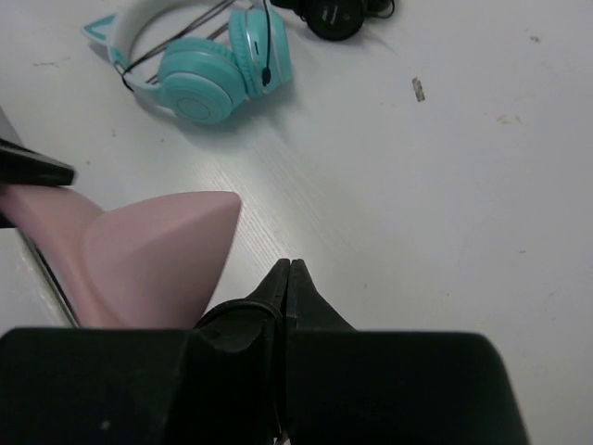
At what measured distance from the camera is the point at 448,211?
36.8 cm

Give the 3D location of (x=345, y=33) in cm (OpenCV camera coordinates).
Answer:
(4.6, -21.1, 41.0)

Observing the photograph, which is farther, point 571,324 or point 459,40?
point 459,40

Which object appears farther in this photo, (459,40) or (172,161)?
(459,40)

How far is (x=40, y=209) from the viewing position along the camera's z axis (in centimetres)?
11.2

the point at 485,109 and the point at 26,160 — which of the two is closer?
the point at 26,160

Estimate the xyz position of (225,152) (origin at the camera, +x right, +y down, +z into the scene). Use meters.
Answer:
(-0.083, -0.071, 0.383)

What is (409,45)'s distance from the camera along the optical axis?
0.427 m

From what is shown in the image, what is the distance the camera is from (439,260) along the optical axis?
13.91 inches

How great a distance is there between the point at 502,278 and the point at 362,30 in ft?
1.050

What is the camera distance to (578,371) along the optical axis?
32.6cm

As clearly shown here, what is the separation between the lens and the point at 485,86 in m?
0.413

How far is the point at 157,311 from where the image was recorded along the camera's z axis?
104 mm

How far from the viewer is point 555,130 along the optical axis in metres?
0.398

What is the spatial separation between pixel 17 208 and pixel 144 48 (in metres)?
0.377

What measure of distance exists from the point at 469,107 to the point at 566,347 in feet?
0.856

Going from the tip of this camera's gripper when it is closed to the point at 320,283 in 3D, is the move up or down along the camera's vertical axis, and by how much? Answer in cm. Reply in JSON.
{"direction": "down", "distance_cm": 4.1}

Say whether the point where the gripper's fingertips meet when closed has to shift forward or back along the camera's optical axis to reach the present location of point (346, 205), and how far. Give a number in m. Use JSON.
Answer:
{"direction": "forward", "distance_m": 0.219}

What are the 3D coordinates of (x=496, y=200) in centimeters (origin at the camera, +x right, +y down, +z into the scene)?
(19.7, -2.0, 37.3)

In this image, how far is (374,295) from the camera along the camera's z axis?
0.343 m

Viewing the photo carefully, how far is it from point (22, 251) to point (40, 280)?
3.4 cm

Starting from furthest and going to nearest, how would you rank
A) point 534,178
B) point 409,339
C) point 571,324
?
point 534,178 → point 571,324 → point 409,339

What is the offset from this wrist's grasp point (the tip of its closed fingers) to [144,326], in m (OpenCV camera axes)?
(-0.040, 0.011, -0.047)

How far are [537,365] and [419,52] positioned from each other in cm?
35.2

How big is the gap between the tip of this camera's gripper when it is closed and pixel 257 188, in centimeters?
23.2

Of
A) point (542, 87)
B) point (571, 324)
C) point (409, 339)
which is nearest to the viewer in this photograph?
point (409, 339)

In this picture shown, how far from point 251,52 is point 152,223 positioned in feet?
0.904
